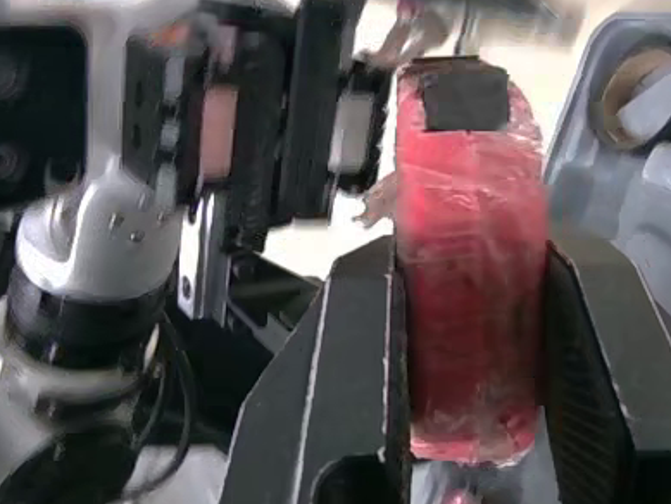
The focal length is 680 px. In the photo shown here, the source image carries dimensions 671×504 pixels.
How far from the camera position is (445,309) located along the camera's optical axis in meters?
0.078

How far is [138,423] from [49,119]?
20.0cm

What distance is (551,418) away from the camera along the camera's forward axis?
7.8 cm

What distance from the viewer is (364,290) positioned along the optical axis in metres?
0.075

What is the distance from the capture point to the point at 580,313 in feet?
0.226

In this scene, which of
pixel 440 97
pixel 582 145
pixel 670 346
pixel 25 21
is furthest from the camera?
pixel 582 145

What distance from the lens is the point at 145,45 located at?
0.150 m

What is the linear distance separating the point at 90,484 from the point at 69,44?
226 millimetres

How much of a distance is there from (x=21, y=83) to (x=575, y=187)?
18.6 cm

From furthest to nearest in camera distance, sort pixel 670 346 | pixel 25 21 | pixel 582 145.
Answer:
pixel 582 145 > pixel 25 21 > pixel 670 346

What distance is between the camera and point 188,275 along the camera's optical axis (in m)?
0.170

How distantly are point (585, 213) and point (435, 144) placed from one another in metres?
0.186

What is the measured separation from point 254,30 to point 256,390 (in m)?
0.104

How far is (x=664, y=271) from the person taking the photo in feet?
0.708

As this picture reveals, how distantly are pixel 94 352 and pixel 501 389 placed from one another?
0.773ft

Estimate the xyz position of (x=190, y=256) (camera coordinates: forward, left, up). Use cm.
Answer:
(16.7, 3.4, -0.1)

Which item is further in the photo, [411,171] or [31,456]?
[31,456]

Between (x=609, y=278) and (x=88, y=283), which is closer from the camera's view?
(x=609, y=278)

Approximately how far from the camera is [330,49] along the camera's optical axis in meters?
0.156

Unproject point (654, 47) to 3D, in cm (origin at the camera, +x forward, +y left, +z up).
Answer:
(22.1, -11.0, 7.0)

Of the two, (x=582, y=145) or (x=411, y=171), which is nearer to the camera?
(x=411, y=171)

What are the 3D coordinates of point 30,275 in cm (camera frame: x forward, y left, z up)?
(26.2, 11.2, -0.8)

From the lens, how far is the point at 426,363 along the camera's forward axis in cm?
7.9
